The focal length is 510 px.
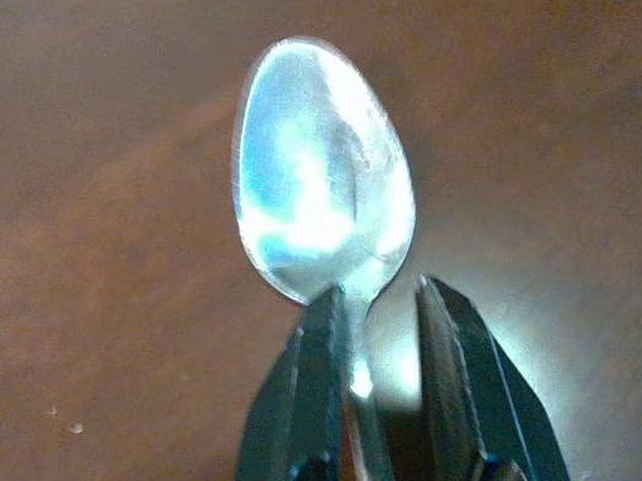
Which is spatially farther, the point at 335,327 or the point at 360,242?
the point at 360,242

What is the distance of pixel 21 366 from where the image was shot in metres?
0.128

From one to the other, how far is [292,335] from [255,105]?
0.060 meters

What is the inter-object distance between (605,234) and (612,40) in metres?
0.051

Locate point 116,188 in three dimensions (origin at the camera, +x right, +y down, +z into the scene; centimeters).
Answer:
(-5.6, -1.4, 14.0)

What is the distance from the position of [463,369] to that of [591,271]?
0.053 m

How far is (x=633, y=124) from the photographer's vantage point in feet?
0.378

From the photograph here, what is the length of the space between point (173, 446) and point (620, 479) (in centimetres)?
9.1

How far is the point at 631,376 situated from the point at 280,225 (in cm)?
8.0

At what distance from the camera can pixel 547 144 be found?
0.382 ft

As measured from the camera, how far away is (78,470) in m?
0.116

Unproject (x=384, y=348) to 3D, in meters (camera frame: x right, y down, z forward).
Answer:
(0.013, 0.023, 0.106)

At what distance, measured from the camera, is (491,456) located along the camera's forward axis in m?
0.062

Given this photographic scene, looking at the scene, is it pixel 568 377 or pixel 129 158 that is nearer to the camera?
pixel 568 377

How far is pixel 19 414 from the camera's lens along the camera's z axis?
0.124 m

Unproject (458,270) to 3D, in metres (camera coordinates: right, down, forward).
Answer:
(0.031, 0.007, 0.113)

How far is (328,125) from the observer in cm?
11.5

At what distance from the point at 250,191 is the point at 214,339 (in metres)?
0.036

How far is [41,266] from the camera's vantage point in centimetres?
13.7

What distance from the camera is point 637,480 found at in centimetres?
9.2

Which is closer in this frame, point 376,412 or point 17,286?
point 376,412
